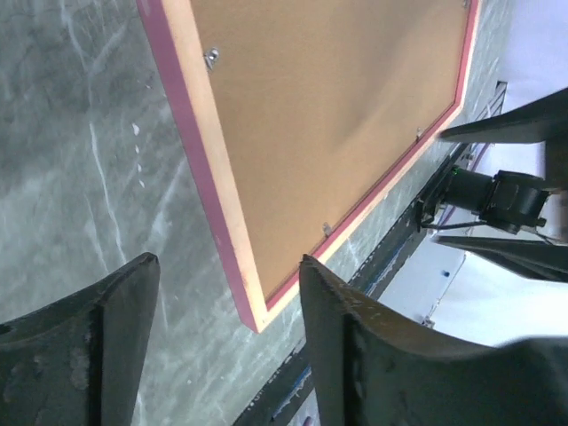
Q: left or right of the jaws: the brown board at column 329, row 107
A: Right.
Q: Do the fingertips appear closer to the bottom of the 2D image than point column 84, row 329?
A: No.
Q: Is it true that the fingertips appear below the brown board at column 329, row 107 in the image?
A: Yes.
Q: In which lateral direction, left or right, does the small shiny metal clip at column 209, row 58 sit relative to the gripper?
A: Left.
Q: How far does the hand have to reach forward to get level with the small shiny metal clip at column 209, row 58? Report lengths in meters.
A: 0.114 m.
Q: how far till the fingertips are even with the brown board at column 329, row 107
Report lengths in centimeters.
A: 17.9 cm.
